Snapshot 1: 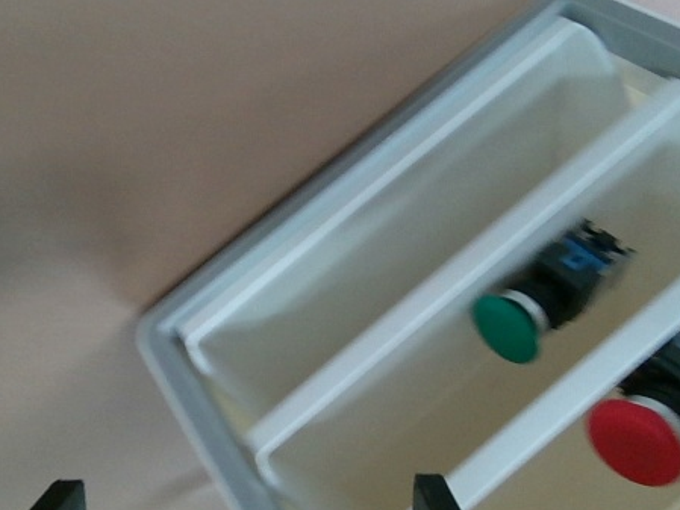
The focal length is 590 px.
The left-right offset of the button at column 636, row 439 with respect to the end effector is fifteen centimetres to the right.
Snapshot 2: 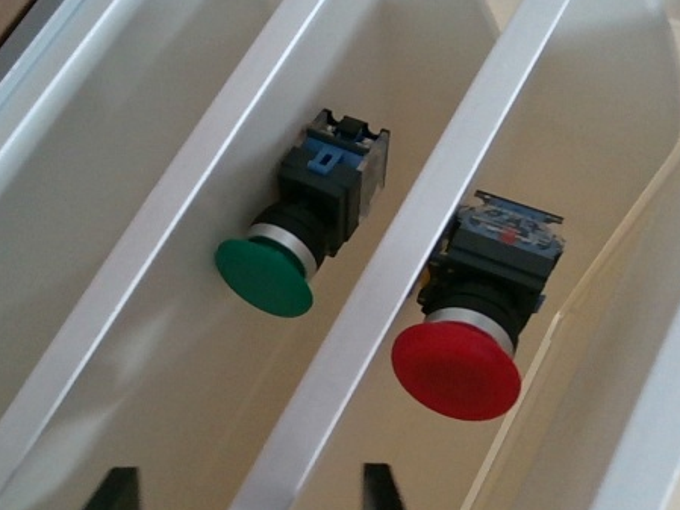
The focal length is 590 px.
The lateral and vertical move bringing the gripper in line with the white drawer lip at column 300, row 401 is one centimetre to the right and three centimetres up.
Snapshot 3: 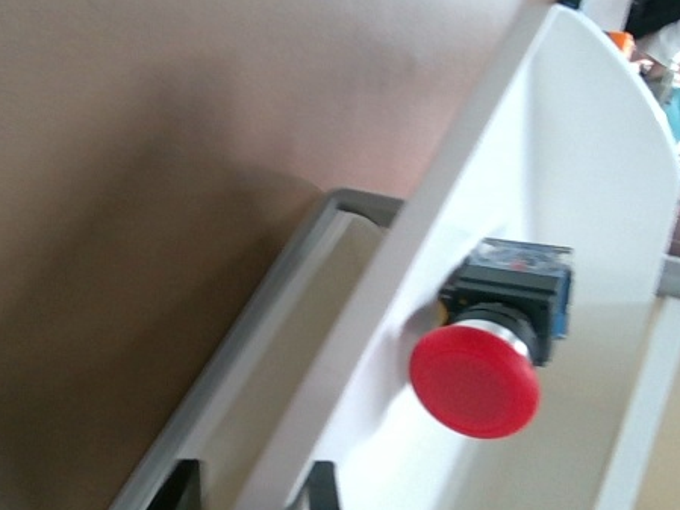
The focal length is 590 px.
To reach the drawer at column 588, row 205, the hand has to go right.
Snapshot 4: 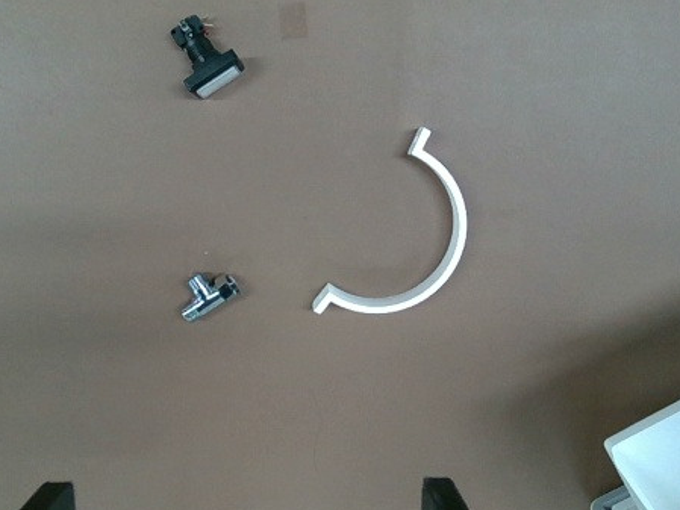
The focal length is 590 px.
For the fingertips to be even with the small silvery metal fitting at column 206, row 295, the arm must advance thirty-nine centimetres.
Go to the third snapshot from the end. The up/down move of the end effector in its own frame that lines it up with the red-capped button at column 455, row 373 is three centimetres up.
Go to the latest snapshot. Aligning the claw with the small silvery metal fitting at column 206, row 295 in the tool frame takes seven centimetres to the left and zero centimetres up.
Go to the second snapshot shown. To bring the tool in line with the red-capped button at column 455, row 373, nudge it right.
